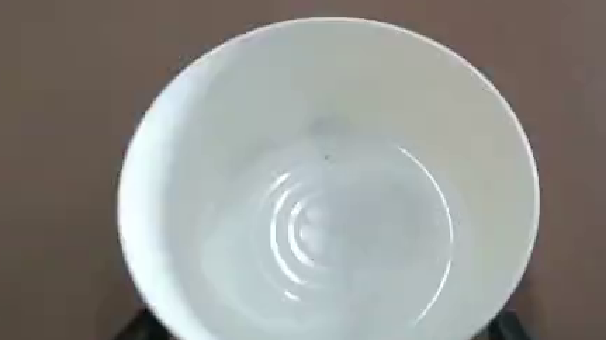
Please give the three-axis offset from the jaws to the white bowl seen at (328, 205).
left: 3mm, up: 28mm and forward: 22mm
